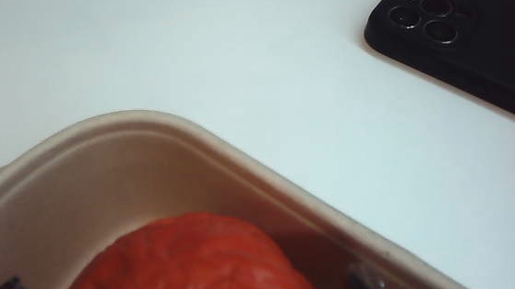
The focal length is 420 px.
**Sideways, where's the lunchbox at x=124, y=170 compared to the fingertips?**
left: 2.8 cm

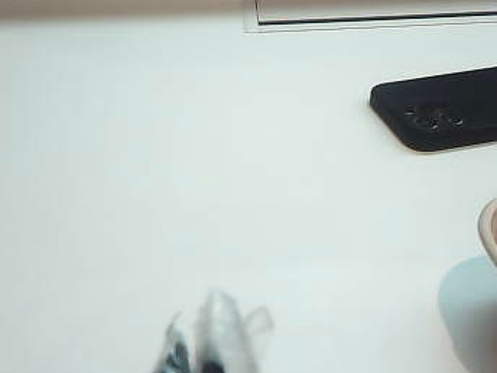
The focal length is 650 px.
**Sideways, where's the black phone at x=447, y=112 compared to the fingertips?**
right: 13.9 cm

